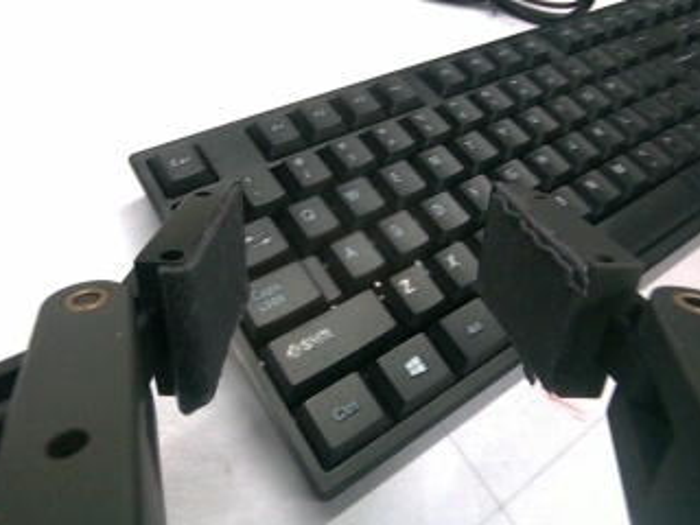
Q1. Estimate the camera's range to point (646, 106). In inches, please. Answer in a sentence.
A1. Point (646, 106) appears at a camera distance of 8.8 inches.

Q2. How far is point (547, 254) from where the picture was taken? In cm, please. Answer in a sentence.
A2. Looking through the camera, point (547, 254) is about 8.8 centimetres away.

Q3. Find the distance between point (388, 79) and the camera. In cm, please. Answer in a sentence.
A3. The distance from the camera to point (388, 79) is 20.2 centimetres.

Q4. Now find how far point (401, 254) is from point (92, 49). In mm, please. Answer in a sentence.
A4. The distance separating point (92, 49) and point (401, 254) is roughly 176 millimetres.

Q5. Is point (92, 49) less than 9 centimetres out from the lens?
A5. no

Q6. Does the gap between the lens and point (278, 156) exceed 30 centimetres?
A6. no

